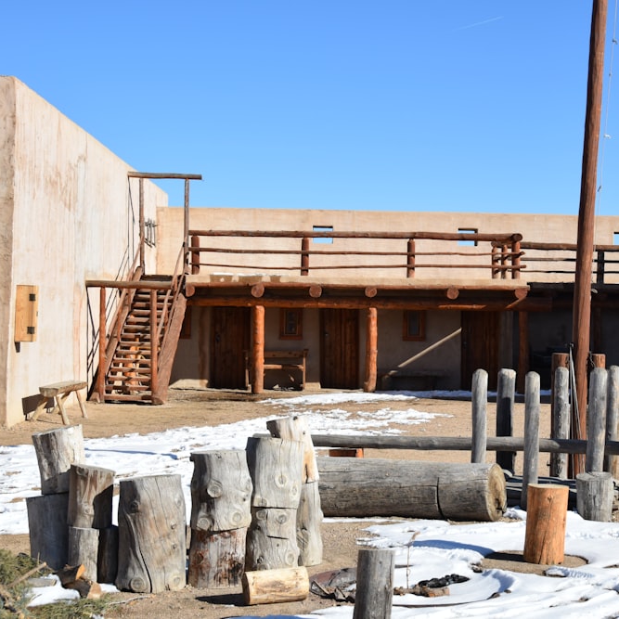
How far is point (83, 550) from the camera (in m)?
6.082
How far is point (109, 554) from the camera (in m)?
6.145
